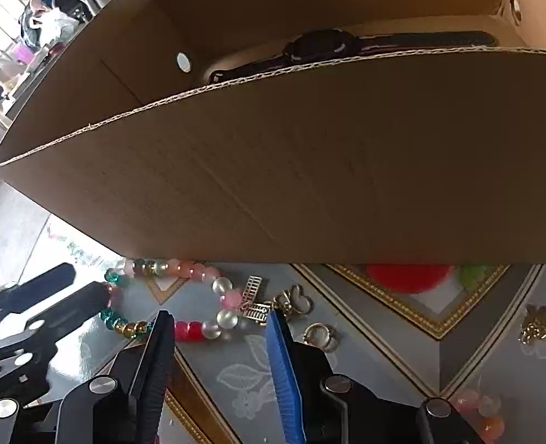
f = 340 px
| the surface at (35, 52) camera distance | 113.6 cm |
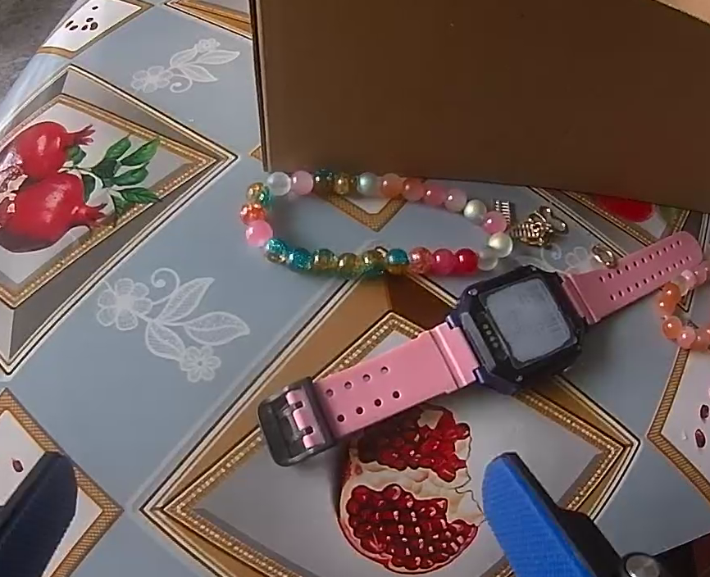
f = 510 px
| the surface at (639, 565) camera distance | 6.7 cm |
